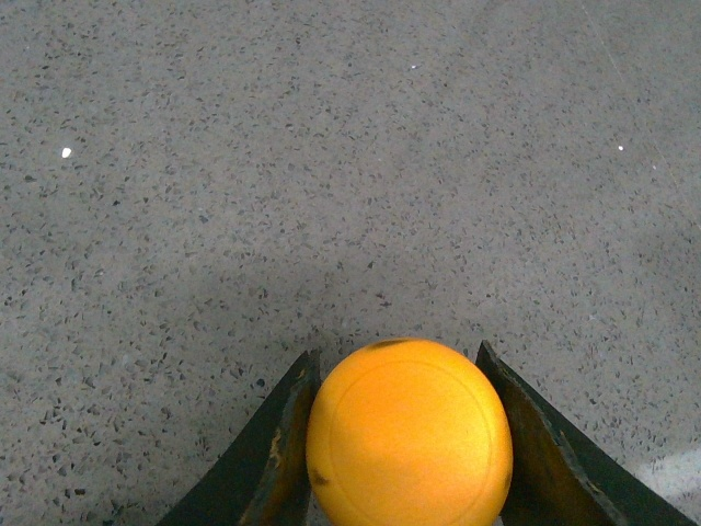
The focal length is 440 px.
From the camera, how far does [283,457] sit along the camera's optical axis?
6.7 cm

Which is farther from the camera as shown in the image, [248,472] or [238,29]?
[238,29]

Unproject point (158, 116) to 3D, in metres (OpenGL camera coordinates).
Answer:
(-0.083, 0.066, -0.189)

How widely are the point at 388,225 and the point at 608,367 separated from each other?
0.116m

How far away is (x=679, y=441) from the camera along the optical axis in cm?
18.5

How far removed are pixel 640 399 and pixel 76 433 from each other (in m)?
0.218

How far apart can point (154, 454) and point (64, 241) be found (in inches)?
3.23

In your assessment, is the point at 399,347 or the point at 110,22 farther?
the point at 110,22

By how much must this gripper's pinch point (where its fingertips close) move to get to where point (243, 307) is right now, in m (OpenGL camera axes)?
(-0.048, 0.007, -0.061)

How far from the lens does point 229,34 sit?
0.222 metres

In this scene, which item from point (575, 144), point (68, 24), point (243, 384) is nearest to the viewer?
point (243, 384)

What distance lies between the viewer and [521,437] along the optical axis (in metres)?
0.076

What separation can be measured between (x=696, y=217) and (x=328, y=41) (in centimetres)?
23.5

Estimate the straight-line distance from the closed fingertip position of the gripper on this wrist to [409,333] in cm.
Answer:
7.4

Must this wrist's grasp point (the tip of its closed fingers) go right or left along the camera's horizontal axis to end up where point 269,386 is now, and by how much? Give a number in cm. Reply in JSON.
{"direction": "left", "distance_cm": 3.7}

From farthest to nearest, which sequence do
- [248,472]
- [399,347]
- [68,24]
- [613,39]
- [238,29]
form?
[613,39] > [238,29] > [68,24] > [399,347] > [248,472]

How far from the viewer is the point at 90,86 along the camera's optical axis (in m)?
0.187

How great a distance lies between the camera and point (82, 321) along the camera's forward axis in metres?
0.146

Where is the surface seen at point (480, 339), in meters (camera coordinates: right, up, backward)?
(0.054, -0.029, -0.182)

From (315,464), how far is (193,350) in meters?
0.089

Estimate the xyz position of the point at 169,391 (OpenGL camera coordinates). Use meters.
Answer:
(-0.060, -0.040, -0.143)

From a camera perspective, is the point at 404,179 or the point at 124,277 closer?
the point at 124,277

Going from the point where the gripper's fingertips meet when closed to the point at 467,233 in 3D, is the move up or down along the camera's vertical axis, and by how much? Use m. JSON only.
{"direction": "up", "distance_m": 0.038}

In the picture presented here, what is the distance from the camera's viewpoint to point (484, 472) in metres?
0.073

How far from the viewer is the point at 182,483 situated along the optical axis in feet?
0.437

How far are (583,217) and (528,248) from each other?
1.78 inches

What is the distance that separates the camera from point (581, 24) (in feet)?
1.041
